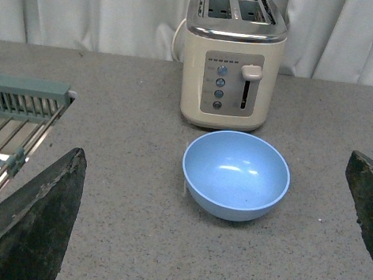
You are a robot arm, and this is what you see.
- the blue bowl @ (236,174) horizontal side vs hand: right
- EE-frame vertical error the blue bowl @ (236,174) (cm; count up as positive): -25.3
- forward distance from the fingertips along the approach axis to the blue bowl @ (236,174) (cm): 26.4
